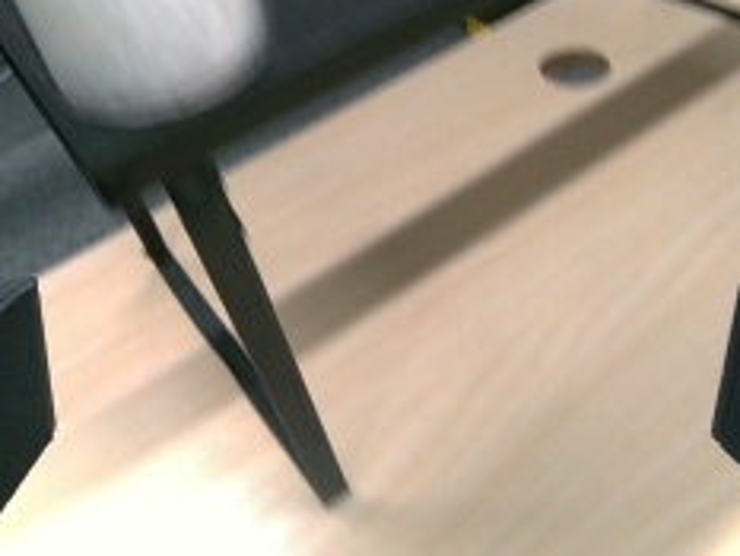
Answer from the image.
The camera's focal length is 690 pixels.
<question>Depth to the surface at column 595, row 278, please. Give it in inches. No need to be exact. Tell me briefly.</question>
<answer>It's roughly 17 in from the lens.</answer>
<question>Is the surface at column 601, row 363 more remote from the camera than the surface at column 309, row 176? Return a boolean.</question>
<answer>false</answer>
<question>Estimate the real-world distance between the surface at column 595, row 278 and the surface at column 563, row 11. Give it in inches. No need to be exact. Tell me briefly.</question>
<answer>About 13 in, straight-line.</answer>
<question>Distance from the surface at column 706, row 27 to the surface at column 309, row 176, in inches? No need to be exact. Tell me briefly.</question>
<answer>I get 14 in.</answer>
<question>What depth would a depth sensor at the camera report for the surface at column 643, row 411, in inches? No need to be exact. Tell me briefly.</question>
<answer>About 14 in.</answer>
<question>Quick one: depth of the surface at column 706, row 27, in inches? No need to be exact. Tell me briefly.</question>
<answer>Somewhere near 23 in.</answer>
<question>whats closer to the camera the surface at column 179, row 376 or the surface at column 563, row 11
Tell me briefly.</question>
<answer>Looks like the surface at column 179, row 376.</answer>
